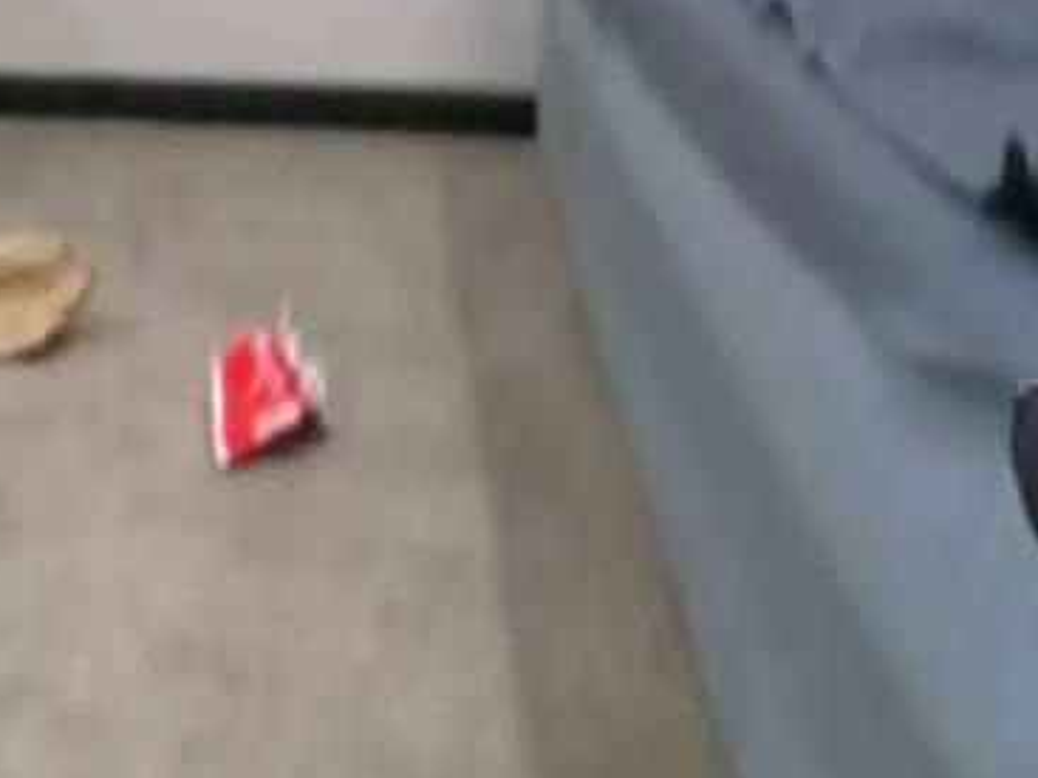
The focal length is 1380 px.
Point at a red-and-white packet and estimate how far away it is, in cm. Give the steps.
Position in the image: (264, 377)
Endpoints: (209, 412), (319, 367)
Size in the image = √((319 - 209)² + (412 - 367)²) = 119 px
Real size ≈ 9.9 cm
Depth = focal length × real size / size in the image = 1380 × 9.9 / 119 = 114.8 cm
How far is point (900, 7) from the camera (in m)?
0.786
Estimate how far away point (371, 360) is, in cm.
126.4
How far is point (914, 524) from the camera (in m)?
0.492
